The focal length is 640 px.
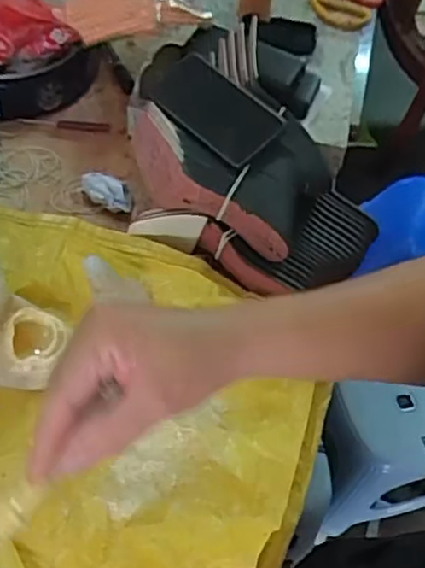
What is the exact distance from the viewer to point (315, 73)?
95.1 centimetres

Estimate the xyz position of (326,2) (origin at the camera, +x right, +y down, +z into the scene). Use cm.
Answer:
(16.7, -41.1, 108.2)

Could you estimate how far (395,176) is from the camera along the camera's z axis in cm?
199.5

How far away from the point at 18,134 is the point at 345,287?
69.7cm

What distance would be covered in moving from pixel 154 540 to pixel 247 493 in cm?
10.8

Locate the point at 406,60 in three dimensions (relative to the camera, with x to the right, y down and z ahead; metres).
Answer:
(0.488, -0.547, 1.813)

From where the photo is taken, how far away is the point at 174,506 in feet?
2.049

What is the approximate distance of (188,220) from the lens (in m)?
0.781

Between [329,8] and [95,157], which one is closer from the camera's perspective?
[95,157]

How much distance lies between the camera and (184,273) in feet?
2.529

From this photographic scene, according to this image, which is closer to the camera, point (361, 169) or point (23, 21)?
point (23, 21)

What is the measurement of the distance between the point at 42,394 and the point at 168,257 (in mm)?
220

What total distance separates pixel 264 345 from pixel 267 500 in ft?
1.105

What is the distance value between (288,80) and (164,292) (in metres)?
0.338

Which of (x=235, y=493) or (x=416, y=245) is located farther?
(x=416, y=245)

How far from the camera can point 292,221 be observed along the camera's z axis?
0.782 meters

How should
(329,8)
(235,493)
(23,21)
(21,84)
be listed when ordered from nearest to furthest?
(235,493) < (23,21) < (21,84) < (329,8)

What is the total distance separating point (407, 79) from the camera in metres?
1.836

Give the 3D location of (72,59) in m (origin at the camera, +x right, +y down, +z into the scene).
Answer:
(-0.211, -0.320, 1.012)

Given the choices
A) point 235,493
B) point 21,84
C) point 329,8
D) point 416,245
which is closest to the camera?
point 235,493

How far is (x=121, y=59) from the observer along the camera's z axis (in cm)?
104.5

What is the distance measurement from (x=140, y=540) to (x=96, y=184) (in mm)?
470

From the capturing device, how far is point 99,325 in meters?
0.313
